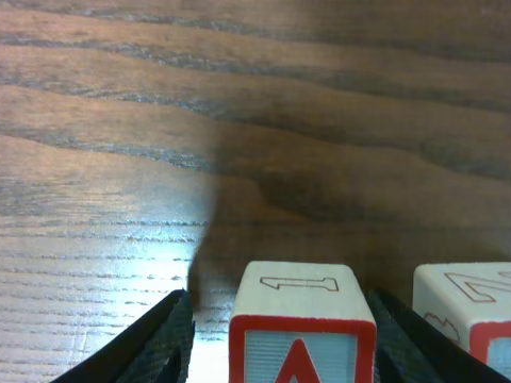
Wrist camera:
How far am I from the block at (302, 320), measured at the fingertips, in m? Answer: around 0.028 m
